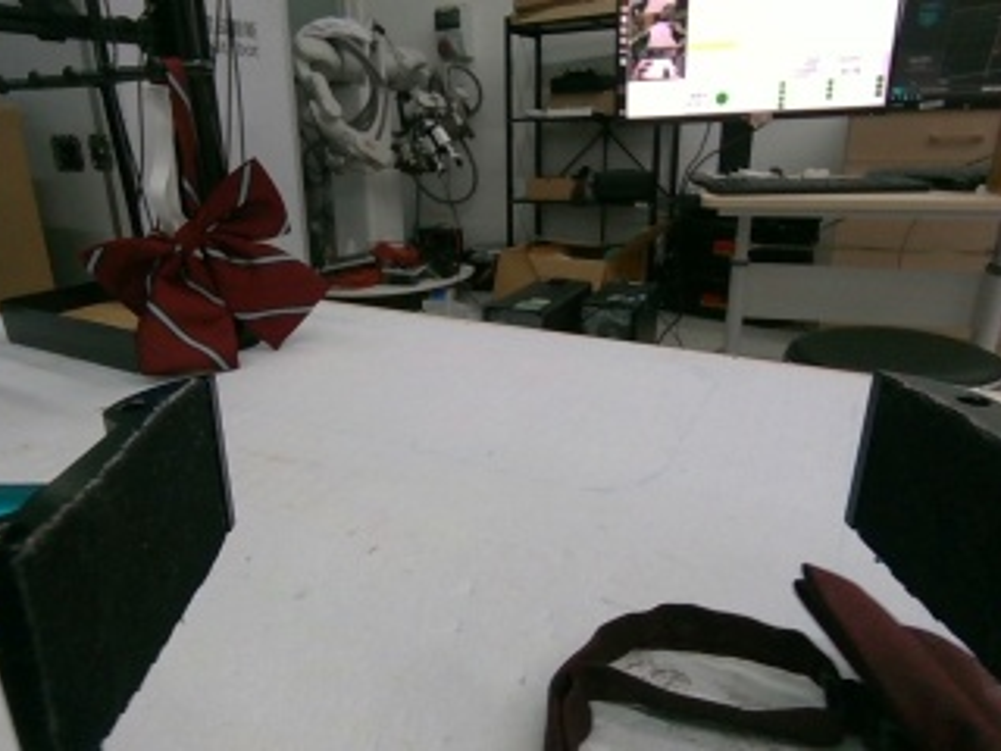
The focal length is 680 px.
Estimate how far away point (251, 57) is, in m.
2.282
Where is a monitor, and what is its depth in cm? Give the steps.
Pixel: (717, 54)
Edge pixels: (620, 59), (889, 59)
Span in pixels = 889 - 620 = 269 px
Real span ~ 58.2 cm
Depth = focal length * real span / span in pixels = 680 * 58.2 / 269 = 147.1 cm
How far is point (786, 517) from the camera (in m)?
0.259
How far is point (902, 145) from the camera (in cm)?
207.9
